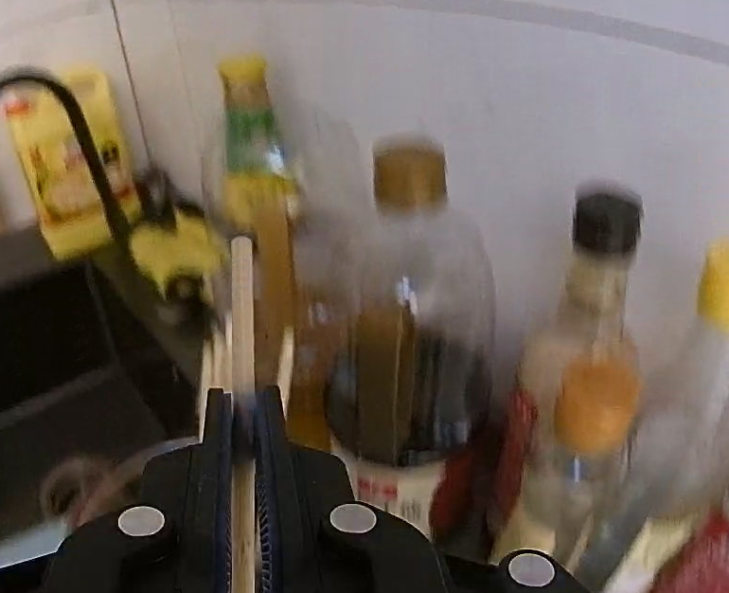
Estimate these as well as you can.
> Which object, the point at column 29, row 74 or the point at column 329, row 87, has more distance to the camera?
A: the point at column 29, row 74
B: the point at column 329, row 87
A
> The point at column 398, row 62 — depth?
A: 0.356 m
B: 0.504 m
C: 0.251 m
A
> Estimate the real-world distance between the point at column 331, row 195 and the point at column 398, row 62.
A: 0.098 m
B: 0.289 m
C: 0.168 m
A
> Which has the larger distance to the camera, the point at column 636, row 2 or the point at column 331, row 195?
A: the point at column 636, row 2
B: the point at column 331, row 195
B
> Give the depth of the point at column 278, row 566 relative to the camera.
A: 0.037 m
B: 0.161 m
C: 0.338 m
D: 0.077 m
D
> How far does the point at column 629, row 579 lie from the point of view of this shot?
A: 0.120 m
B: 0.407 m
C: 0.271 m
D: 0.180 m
C
